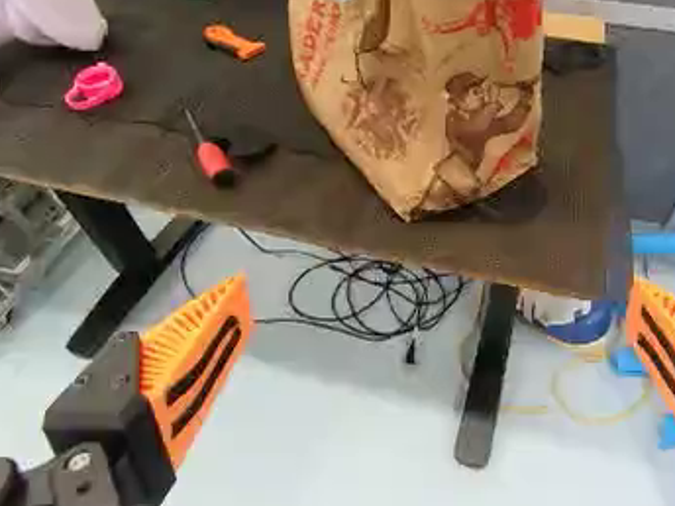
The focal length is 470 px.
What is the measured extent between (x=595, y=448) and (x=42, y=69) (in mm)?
1138

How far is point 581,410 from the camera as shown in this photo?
91.2 cm

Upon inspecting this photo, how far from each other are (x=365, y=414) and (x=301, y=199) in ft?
1.974

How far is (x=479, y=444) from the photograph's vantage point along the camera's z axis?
0.904 meters

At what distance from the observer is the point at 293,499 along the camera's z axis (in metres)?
0.934

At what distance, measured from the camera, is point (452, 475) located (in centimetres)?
90.0

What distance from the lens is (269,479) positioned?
962 millimetres

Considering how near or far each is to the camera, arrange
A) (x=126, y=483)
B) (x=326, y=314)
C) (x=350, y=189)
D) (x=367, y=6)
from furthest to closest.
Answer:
(x=326, y=314)
(x=350, y=189)
(x=367, y=6)
(x=126, y=483)

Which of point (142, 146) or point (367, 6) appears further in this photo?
point (142, 146)

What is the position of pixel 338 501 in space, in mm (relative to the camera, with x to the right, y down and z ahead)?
(11, 437, 915)

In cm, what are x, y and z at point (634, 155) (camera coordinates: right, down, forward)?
(66.8, -21.5, 93.5)

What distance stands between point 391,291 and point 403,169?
0.708 m

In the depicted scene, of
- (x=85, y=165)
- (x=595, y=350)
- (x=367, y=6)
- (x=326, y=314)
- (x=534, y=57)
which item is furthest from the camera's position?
(x=326, y=314)

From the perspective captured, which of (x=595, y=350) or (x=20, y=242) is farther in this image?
(x=20, y=242)

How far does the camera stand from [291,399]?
104.5 centimetres

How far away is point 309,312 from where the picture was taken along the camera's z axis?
1.163 metres

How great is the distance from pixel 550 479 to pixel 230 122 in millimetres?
825

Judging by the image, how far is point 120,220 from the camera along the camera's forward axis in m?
1.174

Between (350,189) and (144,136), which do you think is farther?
(144,136)

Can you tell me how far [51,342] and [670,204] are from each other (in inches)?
57.66

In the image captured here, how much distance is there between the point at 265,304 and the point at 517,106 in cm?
89.2

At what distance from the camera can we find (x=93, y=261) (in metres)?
1.369

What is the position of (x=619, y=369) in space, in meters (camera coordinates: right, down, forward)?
(0.604, 0.257, 0.948)
